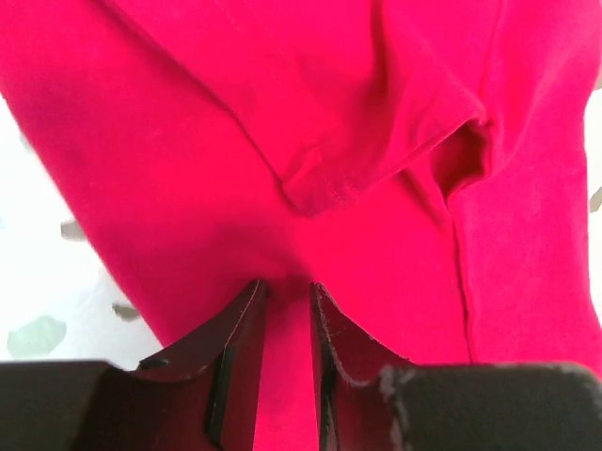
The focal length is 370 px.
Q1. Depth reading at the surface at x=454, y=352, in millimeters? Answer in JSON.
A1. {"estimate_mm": 194}

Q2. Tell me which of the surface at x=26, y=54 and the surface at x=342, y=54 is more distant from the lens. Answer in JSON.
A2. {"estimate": "surface at x=342, y=54"}

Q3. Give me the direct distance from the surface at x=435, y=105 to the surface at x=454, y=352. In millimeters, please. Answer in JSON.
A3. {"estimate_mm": 128}

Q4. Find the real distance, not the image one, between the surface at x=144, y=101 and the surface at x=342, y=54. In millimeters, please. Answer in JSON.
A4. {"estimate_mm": 73}

